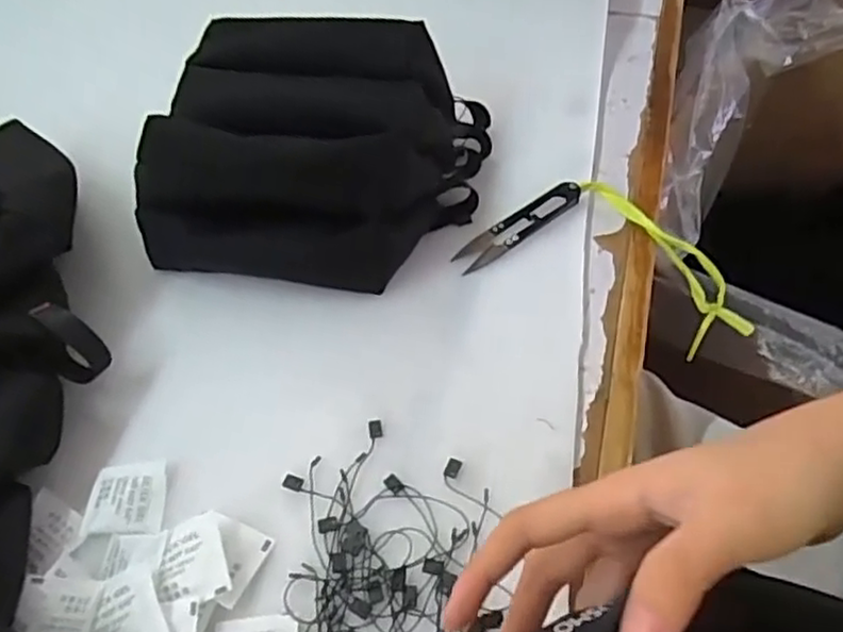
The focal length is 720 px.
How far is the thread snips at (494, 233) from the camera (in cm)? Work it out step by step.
Opposite edges: (463, 273), (582, 192)
Actual size ≈ 9.6 cm
Size in the image = √((582 - 463)² + (273 - 192)²) = 144 px
Depth = focal length · actual size / size in the image = 720 · 9.6 / 144 = 48.0 cm
